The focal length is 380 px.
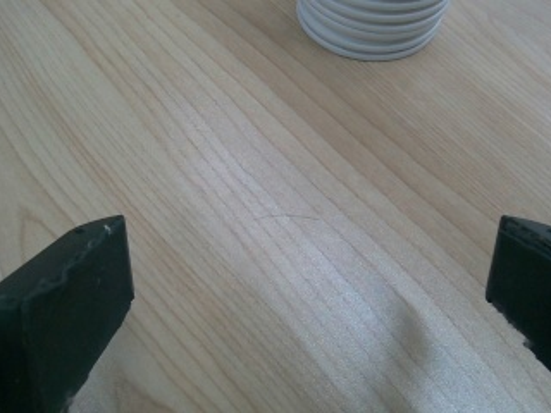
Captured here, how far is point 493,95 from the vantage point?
0.17m

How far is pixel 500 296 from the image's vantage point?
0.288 ft

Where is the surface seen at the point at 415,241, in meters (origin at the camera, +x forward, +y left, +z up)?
(0.135, -0.051, -0.013)

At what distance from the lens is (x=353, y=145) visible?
0.507ft

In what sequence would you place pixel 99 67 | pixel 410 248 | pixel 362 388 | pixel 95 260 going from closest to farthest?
1. pixel 95 260
2. pixel 362 388
3. pixel 410 248
4. pixel 99 67

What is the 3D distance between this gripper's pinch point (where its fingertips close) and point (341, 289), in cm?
2.9

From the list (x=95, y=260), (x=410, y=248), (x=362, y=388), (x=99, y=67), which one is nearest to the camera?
(x=95, y=260)

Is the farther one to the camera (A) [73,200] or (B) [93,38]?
(B) [93,38]

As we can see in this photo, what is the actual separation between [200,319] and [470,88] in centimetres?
15.4

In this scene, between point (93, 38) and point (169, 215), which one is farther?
point (93, 38)

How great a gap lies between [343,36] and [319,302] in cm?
11.9

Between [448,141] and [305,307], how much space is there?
93mm

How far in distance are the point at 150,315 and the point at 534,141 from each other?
0.547 feet

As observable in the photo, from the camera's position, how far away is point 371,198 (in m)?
0.14

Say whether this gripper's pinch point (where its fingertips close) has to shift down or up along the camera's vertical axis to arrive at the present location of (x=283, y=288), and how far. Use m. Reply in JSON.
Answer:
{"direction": "down", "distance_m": 0.021}

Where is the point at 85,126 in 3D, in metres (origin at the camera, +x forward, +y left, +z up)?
(0.157, 0.080, 0.034)

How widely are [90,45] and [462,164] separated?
17.8cm

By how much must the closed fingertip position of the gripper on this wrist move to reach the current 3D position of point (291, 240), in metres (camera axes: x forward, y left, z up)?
(0.022, 0.003, -0.006)

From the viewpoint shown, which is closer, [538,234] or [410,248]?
[538,234]

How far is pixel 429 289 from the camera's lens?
0.13 m

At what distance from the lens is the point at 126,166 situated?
148mm

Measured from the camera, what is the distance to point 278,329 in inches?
4.74

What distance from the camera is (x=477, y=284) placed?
12.8 cm

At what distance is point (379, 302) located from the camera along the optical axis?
125 mm

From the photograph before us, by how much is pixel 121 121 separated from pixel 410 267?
12.9 centimetres

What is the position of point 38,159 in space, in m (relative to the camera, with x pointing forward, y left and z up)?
(0.149, 0.095, 0.019)

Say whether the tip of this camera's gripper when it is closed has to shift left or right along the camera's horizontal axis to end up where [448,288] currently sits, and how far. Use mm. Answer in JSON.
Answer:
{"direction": "right", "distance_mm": 50}
